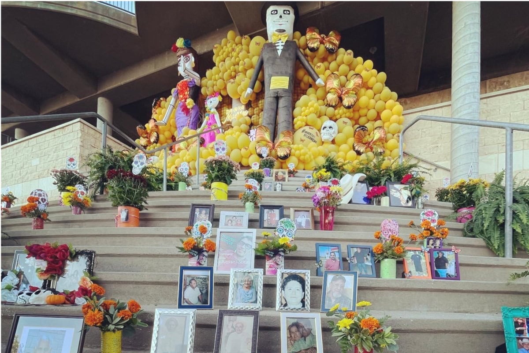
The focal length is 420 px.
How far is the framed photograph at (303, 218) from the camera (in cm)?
429.7
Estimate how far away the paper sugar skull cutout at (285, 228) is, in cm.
340.6
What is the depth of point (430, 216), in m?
3.818
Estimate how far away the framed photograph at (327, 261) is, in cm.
337.5
